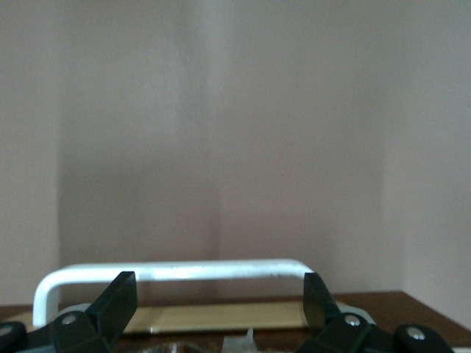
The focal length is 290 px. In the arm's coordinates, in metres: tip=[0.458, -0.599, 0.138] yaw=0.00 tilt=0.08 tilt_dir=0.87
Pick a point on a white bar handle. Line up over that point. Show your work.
White bar handle: at (176, 271)
Spot straight below the gripper: (221, 233)
Error right in the picture ~ -0.027 m
Error up in the picture ~ 0.005 m (as if seen from straight overhead; perspective puts the point's pixel below the landing spot)
Picture right, in the arm's axes = (cos(yaw), sin(yaw)) = (cos(0.00), sin(0.00)) = (1.000, 0.000)
Picture up, in the arm's axes = (-sin(yaw), cos(yaw)) = (0.000, 1.000)
Move = error right * picture right + error up * picture up = -0.027 * (1.000, 0.000) + 0.005 * (0.000, 1.000) = (-0.027, 0.005) m
Target = tip + move = (0.458, -0.599) + (-0.027, 0.005) = (0.431, -0.594) m
Length of the move = sqrt((-0.027)**2 + 0.005**2) = 0.027 m
Lined up before the move (within 0.02 m)? 0.027 >= 0.02, so no
